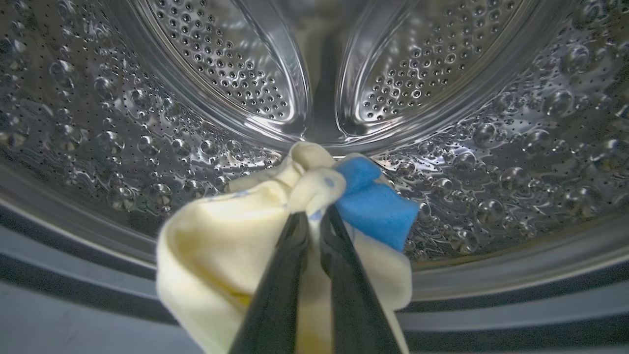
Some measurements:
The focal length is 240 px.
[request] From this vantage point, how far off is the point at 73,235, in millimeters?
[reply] The z-distance from the camera to the point at 73,235 is 150 mm.
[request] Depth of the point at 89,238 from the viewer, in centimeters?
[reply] In this image, the depth of the point at 89,238 is roughly 15.6 cm.
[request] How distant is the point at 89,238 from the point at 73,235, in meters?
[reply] The distance of the point at 73,235 from the point at 89,238 is about 0.009 m.
